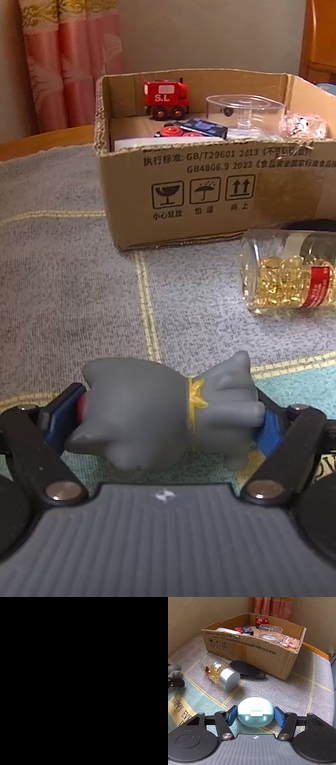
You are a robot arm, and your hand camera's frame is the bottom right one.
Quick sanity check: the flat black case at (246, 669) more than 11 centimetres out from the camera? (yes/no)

Yes.

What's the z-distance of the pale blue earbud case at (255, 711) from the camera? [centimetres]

11.8 centimetres.

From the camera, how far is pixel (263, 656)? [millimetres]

184 millimetres from the camera.

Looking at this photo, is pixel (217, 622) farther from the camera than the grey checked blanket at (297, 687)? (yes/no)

Yes.

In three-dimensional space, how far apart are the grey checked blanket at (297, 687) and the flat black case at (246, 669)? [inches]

I'd say 4.8 inches.

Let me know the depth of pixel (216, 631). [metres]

0.194 metres from the camera.

